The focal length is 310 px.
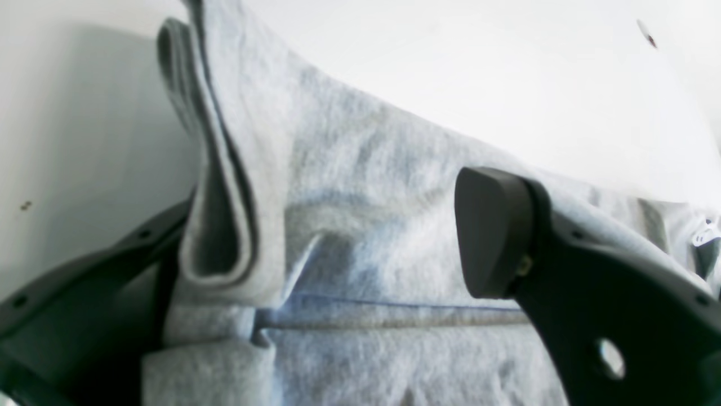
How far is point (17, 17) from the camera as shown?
0.10 m

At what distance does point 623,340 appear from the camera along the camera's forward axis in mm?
56
